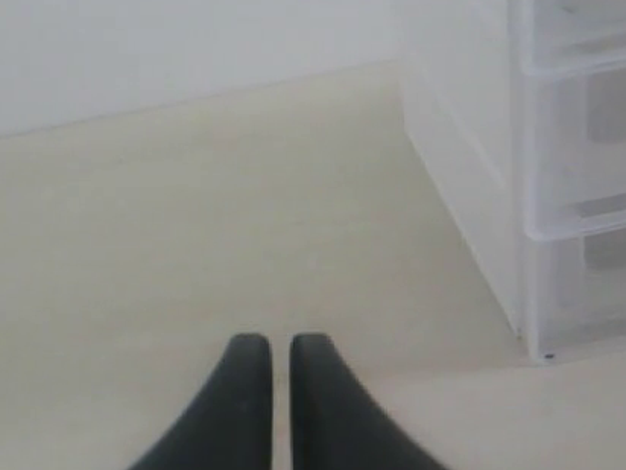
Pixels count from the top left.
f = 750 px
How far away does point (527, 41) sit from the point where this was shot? 0.265 metres
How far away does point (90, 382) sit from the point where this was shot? 0.374 metres
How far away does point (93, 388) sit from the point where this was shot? 0.371 metres
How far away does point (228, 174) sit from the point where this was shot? 0.526 metres
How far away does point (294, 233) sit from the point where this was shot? 0.456 metres
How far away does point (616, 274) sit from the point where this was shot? 0.333 metres
